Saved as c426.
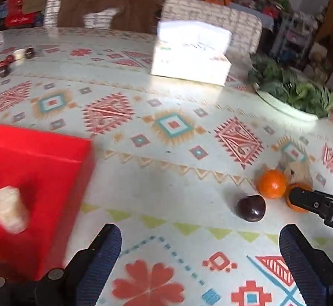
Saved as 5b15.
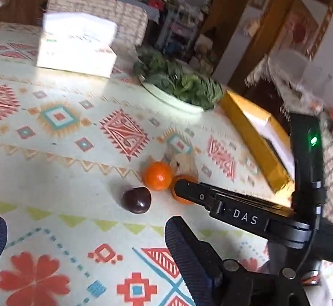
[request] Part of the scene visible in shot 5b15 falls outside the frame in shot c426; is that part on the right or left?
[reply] Right.
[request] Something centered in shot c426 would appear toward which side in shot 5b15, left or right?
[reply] Left.
